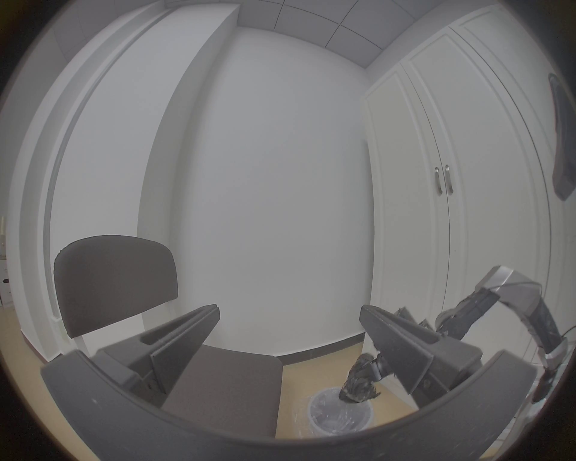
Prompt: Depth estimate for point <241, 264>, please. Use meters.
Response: It's 0.760 m away.

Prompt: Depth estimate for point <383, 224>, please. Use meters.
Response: It's 0.728 m away.

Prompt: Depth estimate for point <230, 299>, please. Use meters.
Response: It's 0.734 m away.

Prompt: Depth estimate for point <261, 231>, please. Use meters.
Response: It's 0.802 m away.

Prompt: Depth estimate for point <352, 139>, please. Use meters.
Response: It's 1.048 m away.

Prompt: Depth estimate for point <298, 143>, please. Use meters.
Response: It's 0.895 m away.

